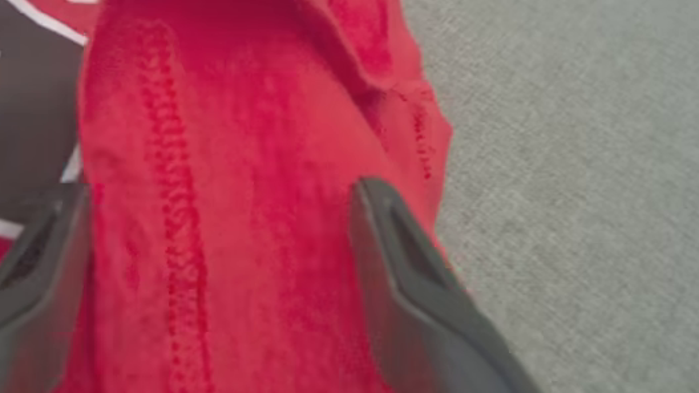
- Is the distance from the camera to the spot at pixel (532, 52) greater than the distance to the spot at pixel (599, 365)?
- Yep.
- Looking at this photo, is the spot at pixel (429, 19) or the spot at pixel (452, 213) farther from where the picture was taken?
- The spot at pixel (429, 19).
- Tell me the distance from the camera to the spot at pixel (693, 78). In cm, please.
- 21.4 cm.
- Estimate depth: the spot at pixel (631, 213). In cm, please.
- 17.3 cm.
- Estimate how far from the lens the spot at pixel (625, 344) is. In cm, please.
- 15.0 cm.
